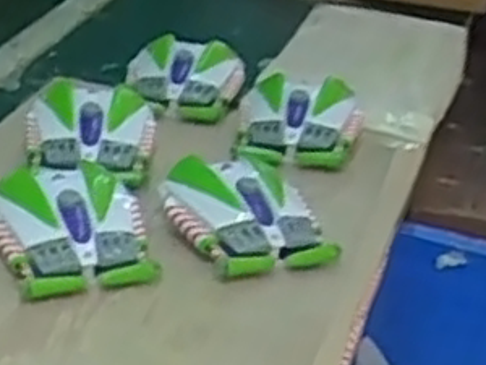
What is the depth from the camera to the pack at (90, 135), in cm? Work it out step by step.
Opposite edges: (26, 113), (153, 143)
Actual size across the line of sight ≈ 10.9 cm
Apparent size = √((153 − 26)² + (143 − 113)²) = 130 px
Focal length ≈ 1050 px
Distance = focal length × actual size ÷ apparent size = 1050 × 10.9 ÷ 130 = 88.0 cm
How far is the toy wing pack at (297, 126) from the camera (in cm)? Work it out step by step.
Opposite edges: (240, 120), (361, 120)
Actual size across the line of sight ≈ 10.5 cm
Apparent size = 361 − 240 = 121 px
Distance = focal length × actual size ÷ apparent size = 1050 × 10.5 ÷ 121 = 91.1 cm
